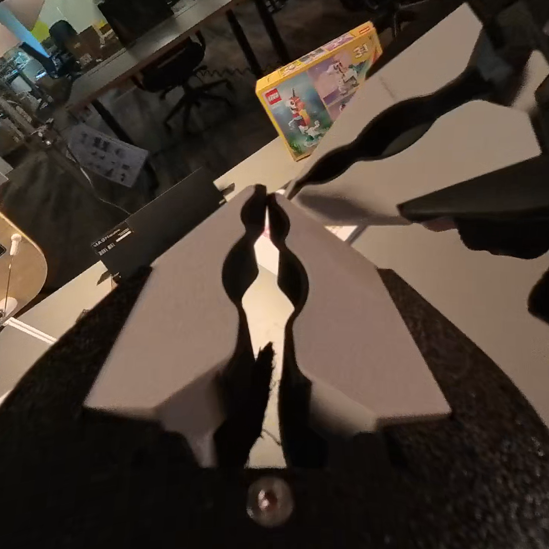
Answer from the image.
Depth of point [211, 457] from the viewer in centimeters? Leave out the unit. -> 40.4
Between point [480, 198] and point [210, 4], which is further from where the shot was taken? -> point [210, 4]
Point [239, 325] and point [480, 198]: distance in centimeters? Leave out the unit. -> 7.8
Point [388, 437] vs point [368, 278]: is the first one nearer the camera? (Y/N) -> Y.
Check whether the distance from the camera to point [102, 402] is below 4cm. (Y/N) -> N.
What's the as-the-crow-flies distance from point [368, 278] to point [388, 437] in centimeters? Leave out the unit. -> 3.8
what is distance of point [239, 325] to the camera
(in centimeters) Leave out the unit. -> 8.3
